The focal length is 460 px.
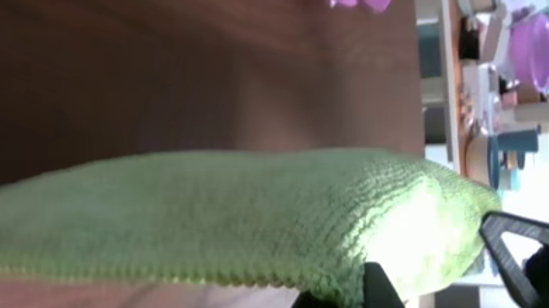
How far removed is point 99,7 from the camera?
1.075ft

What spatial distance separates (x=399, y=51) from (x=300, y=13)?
0.37 meters

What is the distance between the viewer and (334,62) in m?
0.62

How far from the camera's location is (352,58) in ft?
2.21

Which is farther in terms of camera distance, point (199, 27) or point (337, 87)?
point (337, 87)

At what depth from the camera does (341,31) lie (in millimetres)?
643

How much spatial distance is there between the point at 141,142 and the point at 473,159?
3.742 feet

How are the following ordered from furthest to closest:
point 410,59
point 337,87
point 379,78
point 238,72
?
1. point 410,59
2. point 379,78
3. point 337,87
4. point 238,72

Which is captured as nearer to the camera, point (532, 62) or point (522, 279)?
point (522, 279)

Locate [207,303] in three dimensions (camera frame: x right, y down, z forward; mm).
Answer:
(-55, 128, 416)

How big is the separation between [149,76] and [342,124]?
1.111 ft

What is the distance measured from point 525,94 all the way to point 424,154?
4.039ft

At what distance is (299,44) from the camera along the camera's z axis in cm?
54.6

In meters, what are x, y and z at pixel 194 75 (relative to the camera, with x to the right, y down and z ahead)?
(-0.067, -0.068, 0.404)

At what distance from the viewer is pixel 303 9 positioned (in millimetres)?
553

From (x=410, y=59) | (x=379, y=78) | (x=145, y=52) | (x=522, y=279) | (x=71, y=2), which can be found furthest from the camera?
(x=410, y=59)

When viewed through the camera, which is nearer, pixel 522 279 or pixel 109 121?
pixel 522 279

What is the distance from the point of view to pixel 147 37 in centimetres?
36.1

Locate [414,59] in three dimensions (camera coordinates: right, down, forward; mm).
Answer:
(297, -200, 929)

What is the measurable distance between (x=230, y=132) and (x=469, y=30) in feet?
3.81

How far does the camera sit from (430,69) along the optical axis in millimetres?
1273

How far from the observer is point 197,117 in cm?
40.7

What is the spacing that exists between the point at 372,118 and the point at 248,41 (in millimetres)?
332
